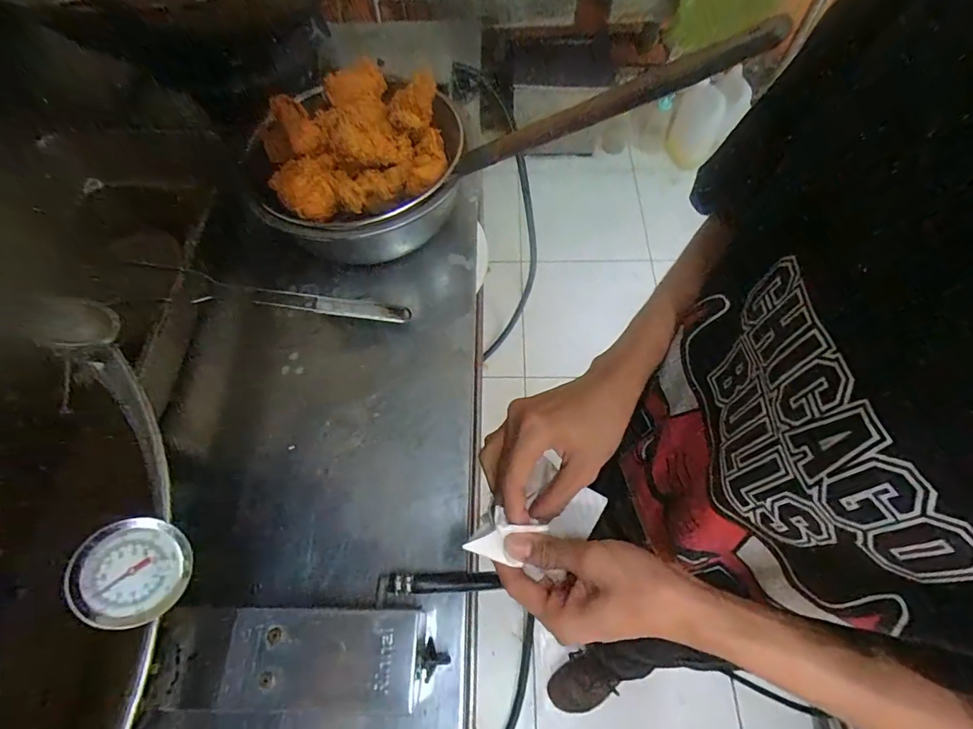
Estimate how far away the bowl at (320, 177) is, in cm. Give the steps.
Opposite edges: (243, 163), (458, 163)
True size ≈ 32.8 cm
Size in the image = 458 − 243 = 215 px
Focal length ≈ 470 px
Depth = focal length × true size ÷ size in the image = 470 × 32.8 ÷ 215 = 71.7 cm
